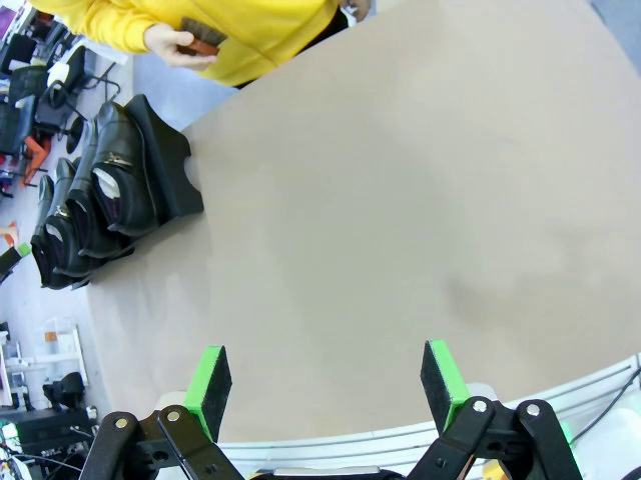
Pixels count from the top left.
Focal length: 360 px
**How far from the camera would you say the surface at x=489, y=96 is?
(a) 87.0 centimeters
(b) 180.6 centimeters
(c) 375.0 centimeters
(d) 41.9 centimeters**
d

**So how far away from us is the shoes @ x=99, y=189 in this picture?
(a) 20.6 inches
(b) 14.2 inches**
a

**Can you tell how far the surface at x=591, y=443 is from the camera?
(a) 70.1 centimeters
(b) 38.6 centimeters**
b

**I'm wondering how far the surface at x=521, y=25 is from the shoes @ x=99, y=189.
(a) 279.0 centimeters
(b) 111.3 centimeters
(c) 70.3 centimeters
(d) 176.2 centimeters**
c

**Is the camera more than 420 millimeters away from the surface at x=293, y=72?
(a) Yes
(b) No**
a

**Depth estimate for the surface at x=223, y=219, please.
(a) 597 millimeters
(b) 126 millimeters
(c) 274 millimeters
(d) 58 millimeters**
a

